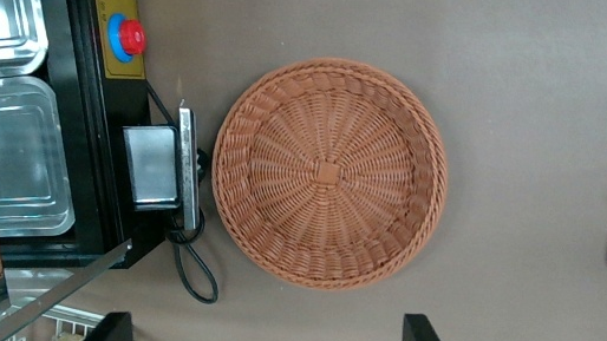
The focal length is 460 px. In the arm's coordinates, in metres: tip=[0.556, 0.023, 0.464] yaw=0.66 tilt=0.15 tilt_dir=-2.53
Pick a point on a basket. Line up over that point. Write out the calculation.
Basket: pixel (328, 174)
Going straight down, the gripper lands at: (343, 160)
Error right in the image ≈ -0.020 m
Error up in the image ≈ -0.019 m
Image right, in the arm's axes = (cos(yaw), sin(yaw)) = (cos(0.66), sin(0.66)) = (0.790, 0.613)
Image up, in the arm's axes = (-sin(yaw), cos(yaw)) = (-0.613, 0.790)
Move = error right × image right + error up × image up = -0.020 × (0.790, 0.613) + (-0.019) × (-0.613, 0.790) = (-0.004, -0.027) m
Goal = tip + move = (0.556, 0.023) + (-0.004, -0.027) = (0.552, -0.004) m
Distance to move = √((-0.004)² + (-0.027)²) = 0.027 m
Lined up already (within 0.02 m)? 0.027 ≥ 0.02, so no
